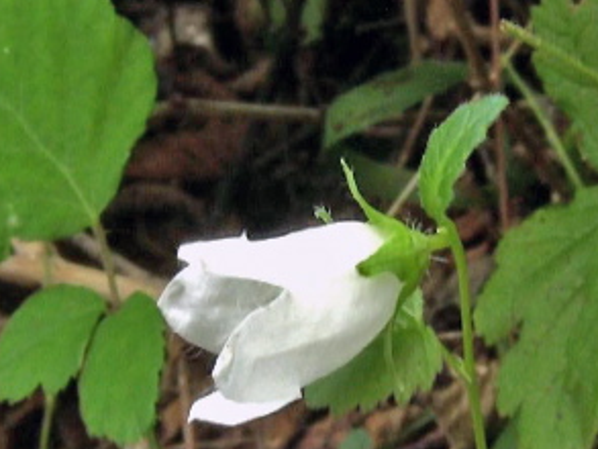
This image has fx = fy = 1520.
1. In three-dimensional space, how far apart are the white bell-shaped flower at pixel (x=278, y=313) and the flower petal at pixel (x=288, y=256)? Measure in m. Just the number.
0.010
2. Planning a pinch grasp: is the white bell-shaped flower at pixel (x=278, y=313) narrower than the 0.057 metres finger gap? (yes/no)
yes
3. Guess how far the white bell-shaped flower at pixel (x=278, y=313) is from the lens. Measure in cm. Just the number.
22.0
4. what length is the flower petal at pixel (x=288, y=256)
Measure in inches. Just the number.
1.2
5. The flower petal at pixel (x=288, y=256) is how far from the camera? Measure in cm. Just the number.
22.5
